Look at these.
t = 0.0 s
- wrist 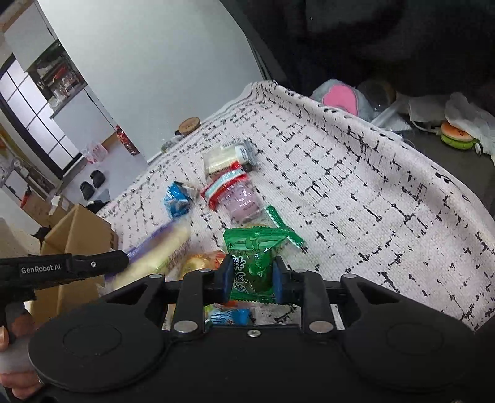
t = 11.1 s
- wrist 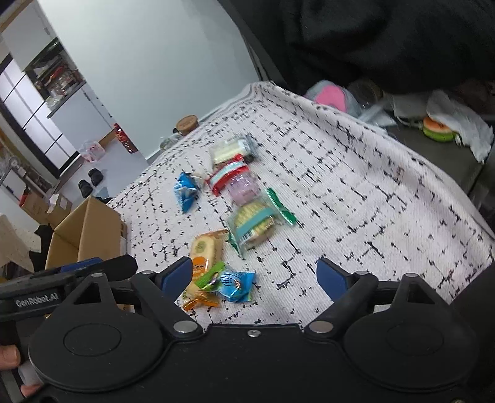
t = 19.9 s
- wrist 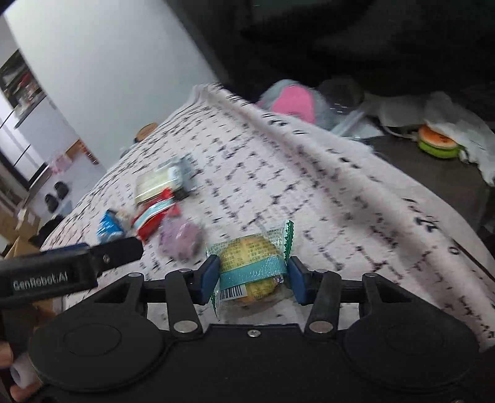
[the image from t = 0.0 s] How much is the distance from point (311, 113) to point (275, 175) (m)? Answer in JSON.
{"value_m": 0.097}
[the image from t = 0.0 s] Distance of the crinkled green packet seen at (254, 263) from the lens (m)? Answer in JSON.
{"value_m": 0.130}
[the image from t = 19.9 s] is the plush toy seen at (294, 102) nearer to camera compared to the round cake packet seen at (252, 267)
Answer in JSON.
{"value": false}
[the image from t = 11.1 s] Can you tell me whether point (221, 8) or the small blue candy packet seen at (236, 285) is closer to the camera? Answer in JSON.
{"value": "small blue candy packet seen at (236, 285)"}
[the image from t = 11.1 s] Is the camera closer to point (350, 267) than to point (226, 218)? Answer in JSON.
{"value": true}
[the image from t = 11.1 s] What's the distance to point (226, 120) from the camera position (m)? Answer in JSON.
{"value_m": 0.445}
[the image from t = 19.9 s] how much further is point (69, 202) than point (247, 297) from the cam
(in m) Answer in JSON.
{"value_m": 1.166}
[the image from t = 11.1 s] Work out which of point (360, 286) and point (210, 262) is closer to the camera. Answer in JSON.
{"value": "point (360, 286)"}
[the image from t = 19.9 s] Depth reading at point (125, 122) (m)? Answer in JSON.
{"value_m": 1.108}
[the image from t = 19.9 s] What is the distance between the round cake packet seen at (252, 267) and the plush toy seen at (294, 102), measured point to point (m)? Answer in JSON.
{"value_m": 0.189}
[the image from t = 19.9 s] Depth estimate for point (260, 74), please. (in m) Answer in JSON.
{"value_m": 0.274}
